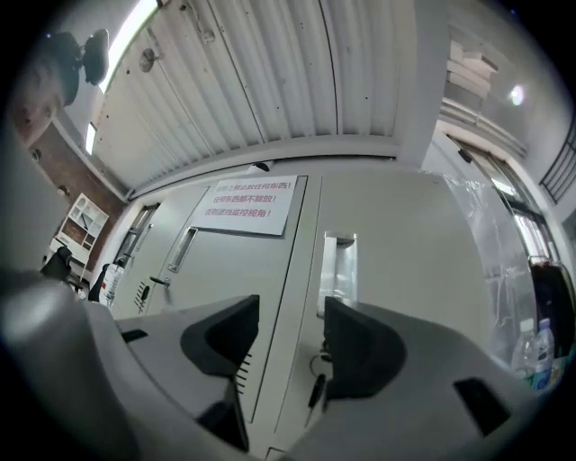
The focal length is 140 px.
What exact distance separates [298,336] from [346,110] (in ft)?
4.653

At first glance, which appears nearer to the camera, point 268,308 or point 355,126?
point 268,308

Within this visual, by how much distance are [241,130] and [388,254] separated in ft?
5.257

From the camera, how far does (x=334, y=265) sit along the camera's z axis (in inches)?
6.38

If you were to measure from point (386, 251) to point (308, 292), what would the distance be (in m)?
0.116

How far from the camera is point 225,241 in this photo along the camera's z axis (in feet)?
0.735

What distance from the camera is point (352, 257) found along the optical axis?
160 millimetres

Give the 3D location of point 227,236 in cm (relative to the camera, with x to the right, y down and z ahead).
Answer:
(-11.1, 1.1, 23.0)

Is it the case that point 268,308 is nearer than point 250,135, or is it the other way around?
point 268,308

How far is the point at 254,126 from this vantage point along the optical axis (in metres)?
1.123

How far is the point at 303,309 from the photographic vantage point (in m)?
0.147

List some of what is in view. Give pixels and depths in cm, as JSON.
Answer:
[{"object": "handle", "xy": [339, 268], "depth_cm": 15.8}]

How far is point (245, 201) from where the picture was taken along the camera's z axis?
27.0 centimetres

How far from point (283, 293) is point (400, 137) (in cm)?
138.0

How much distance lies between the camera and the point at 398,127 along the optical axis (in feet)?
2.538

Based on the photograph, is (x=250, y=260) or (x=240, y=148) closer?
(x=250, y=260)

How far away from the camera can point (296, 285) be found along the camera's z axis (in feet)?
0.540

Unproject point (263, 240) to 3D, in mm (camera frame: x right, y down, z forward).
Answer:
(-42, 17, 211)
